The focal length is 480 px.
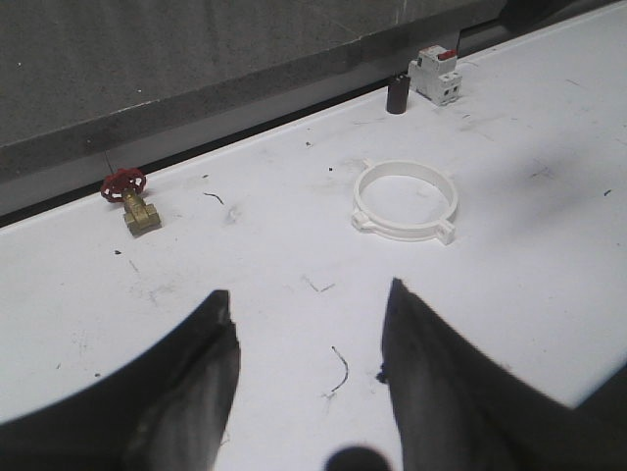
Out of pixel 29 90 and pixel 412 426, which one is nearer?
pixel 412 426

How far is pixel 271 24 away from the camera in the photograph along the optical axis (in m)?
0.68

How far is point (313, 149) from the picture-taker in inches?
25.40

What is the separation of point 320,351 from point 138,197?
27.2 centimetres

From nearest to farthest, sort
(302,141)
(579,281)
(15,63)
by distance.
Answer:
(579,281), (15,63), (302,141)

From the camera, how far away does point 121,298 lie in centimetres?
47.0

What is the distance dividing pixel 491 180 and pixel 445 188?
0.07 metres

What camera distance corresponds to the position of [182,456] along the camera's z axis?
78 millimetres

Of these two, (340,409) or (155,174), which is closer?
(340,409)

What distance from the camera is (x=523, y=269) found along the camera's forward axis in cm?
49.1

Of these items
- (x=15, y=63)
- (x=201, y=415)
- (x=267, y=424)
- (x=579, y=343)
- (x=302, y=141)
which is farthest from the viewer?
(x=302, y=141)

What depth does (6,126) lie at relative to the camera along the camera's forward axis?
52.1 cm

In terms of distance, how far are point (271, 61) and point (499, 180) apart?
325mm

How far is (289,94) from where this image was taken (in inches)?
26.21

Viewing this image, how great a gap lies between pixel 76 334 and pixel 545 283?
448 mm

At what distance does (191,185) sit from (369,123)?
0.27 meters

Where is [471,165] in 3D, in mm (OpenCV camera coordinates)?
(202, -62, 618)

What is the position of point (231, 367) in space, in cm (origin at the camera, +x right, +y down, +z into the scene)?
(-1.8, 3.4, 10.8)

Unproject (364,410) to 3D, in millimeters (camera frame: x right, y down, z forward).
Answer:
(41, 158, 388)

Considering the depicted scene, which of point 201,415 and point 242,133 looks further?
point 242,133

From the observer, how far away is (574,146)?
64.1 cm

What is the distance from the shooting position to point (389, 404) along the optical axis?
39.0 cm

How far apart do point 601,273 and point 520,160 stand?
0.19 m
